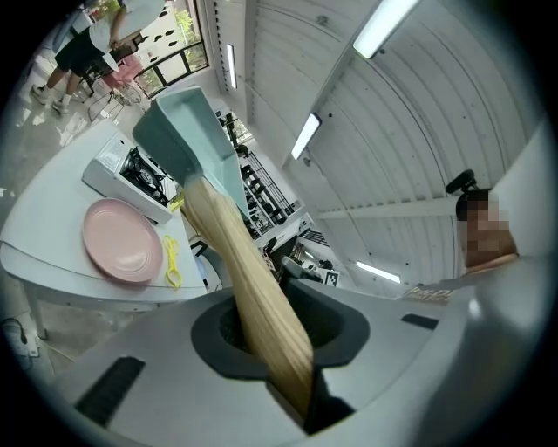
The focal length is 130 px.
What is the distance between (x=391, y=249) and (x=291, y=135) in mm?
3378

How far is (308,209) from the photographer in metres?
4.14

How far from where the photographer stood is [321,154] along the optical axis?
2.45 m

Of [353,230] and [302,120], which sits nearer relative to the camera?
[302,120]

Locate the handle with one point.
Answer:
(247, 293)

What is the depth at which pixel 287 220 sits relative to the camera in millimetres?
3881

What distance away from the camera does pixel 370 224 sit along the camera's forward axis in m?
2.45

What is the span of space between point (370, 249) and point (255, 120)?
16.921 feet

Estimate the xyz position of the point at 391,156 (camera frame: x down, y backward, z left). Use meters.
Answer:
(-0.861, -1.314, -1.472)

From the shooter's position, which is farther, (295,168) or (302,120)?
(295,168)

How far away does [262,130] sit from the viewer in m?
3.73

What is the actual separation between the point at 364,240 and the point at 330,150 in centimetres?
227.4

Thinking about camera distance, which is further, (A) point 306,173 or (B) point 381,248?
(A) point 306,173

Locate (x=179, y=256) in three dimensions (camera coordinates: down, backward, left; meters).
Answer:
(0.140, -0.454, 0.408)

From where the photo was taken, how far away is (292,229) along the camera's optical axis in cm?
606.4

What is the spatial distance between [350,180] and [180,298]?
107.26 inches

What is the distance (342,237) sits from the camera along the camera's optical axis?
3.89 m

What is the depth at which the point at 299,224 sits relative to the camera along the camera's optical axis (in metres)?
6.13

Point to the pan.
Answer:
(187, 147)
